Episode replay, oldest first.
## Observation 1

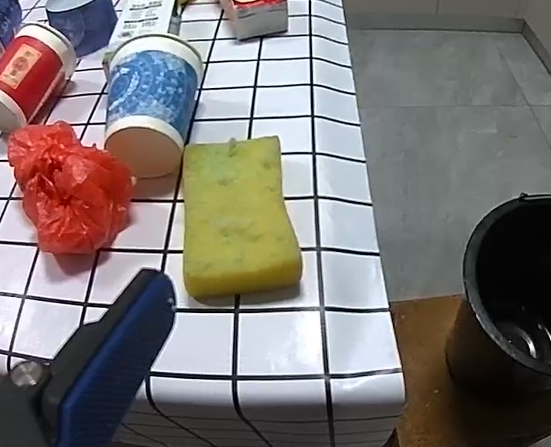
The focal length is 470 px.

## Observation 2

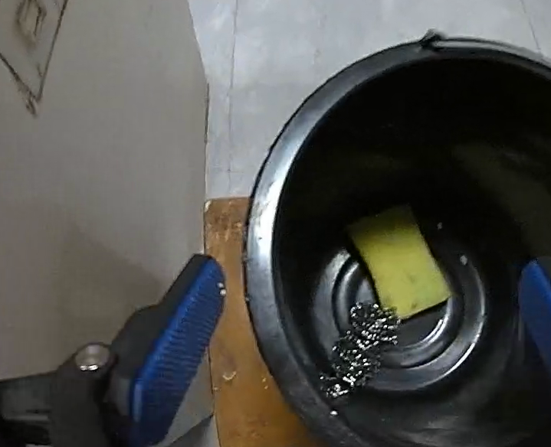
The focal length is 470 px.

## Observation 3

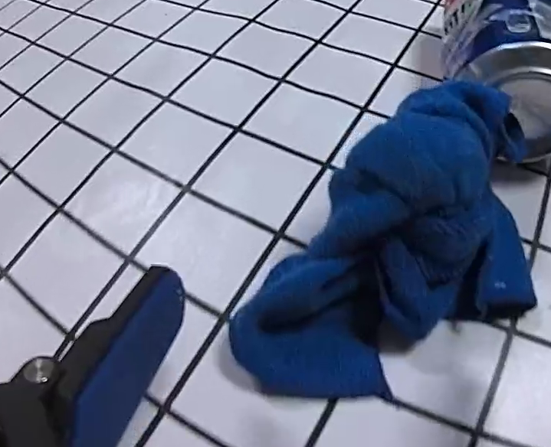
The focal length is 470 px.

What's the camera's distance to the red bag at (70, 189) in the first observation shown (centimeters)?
24.7 centimetres
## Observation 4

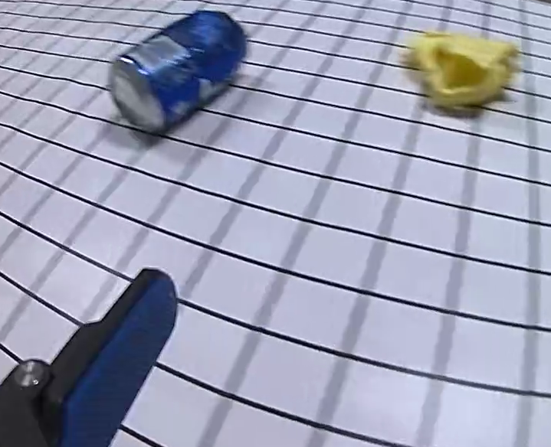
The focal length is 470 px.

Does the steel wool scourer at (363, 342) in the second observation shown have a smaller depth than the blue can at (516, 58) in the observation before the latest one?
no
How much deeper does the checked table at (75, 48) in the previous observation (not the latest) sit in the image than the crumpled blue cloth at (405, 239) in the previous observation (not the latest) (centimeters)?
13.2 centimetres
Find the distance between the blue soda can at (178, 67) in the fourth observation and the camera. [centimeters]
30.7 centimetres
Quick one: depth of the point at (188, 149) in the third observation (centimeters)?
20.1 centimetres
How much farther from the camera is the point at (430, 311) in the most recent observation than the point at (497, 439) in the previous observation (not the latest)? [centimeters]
10.5 centimetres
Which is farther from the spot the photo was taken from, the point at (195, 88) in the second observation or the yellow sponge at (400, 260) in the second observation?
the point at (195, 88) in the second observation
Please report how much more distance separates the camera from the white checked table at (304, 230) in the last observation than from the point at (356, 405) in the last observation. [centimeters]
7.0 centimetres
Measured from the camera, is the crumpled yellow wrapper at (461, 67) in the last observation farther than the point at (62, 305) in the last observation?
yes
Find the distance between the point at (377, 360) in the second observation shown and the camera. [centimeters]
38.5 centimetres
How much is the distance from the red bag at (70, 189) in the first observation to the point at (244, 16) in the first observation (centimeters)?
22.9 centimetres
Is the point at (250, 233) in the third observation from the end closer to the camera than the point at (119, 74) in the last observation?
yes
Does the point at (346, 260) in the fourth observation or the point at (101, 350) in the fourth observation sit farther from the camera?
the point at (346, 260) in the fourth observation
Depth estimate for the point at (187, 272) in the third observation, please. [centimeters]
16.8 centimetres
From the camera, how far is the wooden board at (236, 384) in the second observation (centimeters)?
41.9 centimetres
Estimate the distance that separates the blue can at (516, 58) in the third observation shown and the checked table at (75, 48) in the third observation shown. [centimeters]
24.5 centimetres
